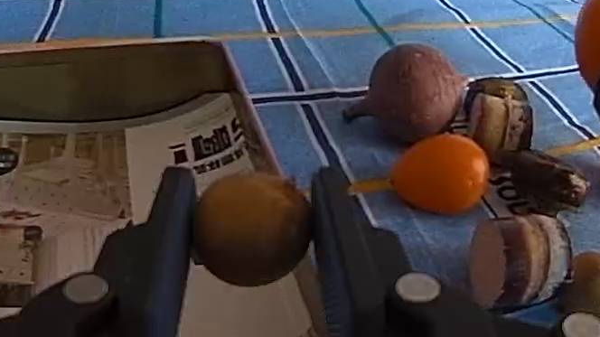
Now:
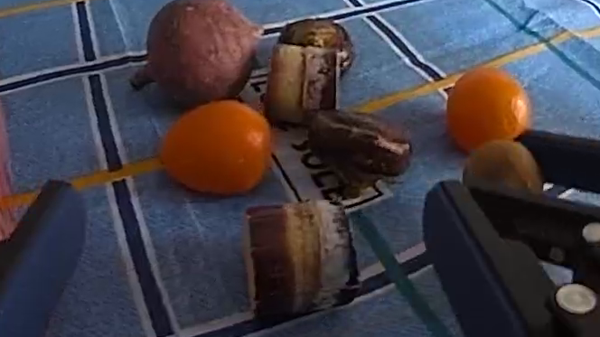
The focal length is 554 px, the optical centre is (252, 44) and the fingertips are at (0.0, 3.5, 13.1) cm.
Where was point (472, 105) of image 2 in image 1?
out of view
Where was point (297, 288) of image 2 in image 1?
[531, 281]
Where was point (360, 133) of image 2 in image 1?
[561, 168]
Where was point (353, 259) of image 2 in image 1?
[570, 259]
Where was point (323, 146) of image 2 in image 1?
[526, 179]
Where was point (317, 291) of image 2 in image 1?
[544, 284]
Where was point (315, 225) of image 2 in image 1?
[545, 231]
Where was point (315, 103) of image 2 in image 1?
[514, 145]
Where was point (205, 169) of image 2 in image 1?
[436, 189]
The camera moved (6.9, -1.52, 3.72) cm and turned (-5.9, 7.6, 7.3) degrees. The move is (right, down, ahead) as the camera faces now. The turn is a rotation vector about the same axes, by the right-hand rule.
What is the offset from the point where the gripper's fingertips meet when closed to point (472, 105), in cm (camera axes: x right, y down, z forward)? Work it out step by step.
Match in image 1: out of view, so can't triangulate
Depth by eye ≈ 20.7 cm
Right of the camera ≈ 8.8 cm
Down from the camera ≈ 2.4 cm
From the fingertips = (right, down, depth) - fingertips = (8.8, 2.4, 20.7) - (0.0, 3.5, 13.1) = (8.8, -1.1, 7.6) cm
Would the fingertips close on that exact spot? no
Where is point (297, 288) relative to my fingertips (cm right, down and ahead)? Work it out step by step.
Match in image 1: (531, 281)
Lens distortion: too large to triangulate
Depth by eye ≈ 14.2 cm
Right of the camera ≈ 1.3 cm
Down from the camera ≈ 6.7 cm
From the fingertips = (right, down, depth) - fingertips = (1.3, 6.7, 14.2) - (0.0, 3.5, 13.1) = (1.3, 3.2, 1.1) cm
Would the fingertips close on that exact spot? no
